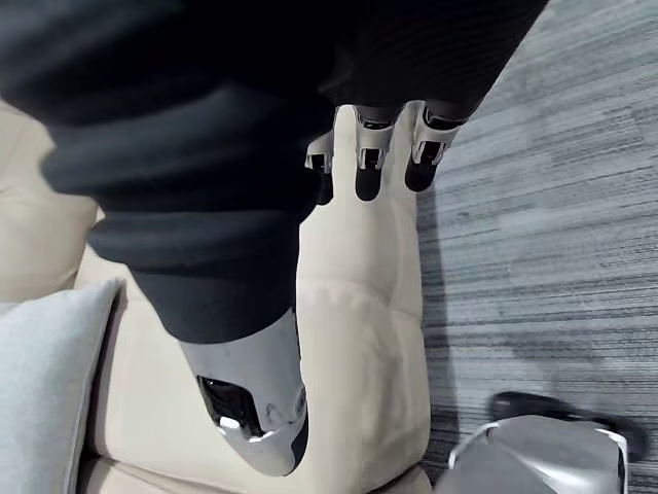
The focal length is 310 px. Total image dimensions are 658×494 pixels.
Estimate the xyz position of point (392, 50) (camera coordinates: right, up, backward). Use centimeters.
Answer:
(1.5, 4.5, -6.7)

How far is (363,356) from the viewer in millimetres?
371

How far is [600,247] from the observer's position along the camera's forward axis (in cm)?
53.0

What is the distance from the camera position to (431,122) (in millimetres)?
129

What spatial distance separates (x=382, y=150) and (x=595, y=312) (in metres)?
0.555

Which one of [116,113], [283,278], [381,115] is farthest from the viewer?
[381,115]

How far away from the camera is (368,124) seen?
0.144 m

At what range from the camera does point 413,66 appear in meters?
0.073

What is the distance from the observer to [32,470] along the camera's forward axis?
381 millimetres

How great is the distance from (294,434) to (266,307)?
0.128ft

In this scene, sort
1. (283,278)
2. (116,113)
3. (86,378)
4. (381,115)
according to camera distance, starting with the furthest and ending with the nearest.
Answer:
(86,378)
(381,115)
(283,278)
(116,113)

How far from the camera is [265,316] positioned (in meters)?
0.067

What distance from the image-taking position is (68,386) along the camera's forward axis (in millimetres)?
423

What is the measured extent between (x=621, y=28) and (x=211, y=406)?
1.020 metres

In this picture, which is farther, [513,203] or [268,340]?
[513,203]

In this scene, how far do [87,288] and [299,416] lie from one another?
1.802 ft

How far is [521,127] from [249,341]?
0.813m

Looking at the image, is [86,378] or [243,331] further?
[86,378]

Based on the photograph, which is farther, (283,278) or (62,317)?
(62,317)

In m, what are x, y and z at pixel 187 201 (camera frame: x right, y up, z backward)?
(-0.022, 0.010, -0.052)

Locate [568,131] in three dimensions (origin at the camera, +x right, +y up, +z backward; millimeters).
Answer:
(496, 256, -619)

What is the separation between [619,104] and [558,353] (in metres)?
0.497

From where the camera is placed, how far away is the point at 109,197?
5.4 centimetres
